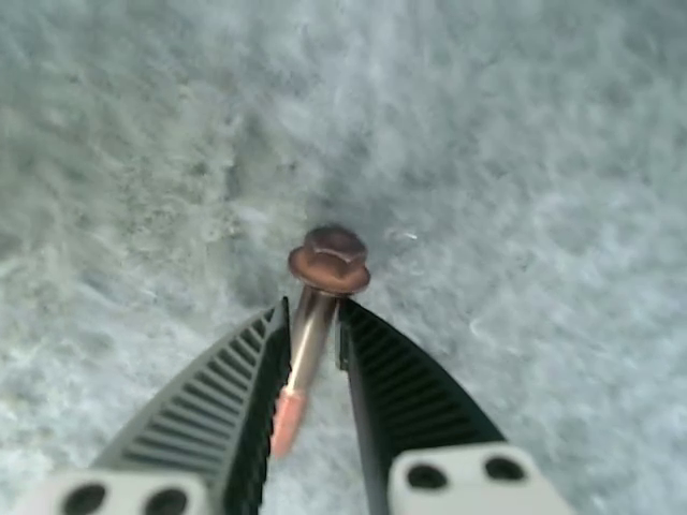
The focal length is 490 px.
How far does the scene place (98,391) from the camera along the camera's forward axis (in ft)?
0.47

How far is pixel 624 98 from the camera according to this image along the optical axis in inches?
4.21

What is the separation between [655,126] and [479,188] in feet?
0.13

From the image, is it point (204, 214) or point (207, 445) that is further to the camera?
point (204, 214)

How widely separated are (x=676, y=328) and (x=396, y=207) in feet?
0.28

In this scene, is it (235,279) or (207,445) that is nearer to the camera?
(207,445)

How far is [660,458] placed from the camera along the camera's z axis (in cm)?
15.0

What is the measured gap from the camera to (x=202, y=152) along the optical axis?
112 millimetres

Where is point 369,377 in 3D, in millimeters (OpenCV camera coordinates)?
(7, 24, 97)

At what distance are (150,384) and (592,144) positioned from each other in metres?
0.13

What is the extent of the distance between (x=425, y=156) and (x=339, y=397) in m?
0.07

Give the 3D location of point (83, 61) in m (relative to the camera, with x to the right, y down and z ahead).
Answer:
(-0.053, -0.041, 0.103)

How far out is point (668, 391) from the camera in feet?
0.46

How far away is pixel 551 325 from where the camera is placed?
13.1cm

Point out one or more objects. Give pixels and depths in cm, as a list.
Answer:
- bolt [327, 261]: 11.1 cm

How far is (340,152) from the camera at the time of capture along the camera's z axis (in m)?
0.11

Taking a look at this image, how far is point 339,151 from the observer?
0.11 meters
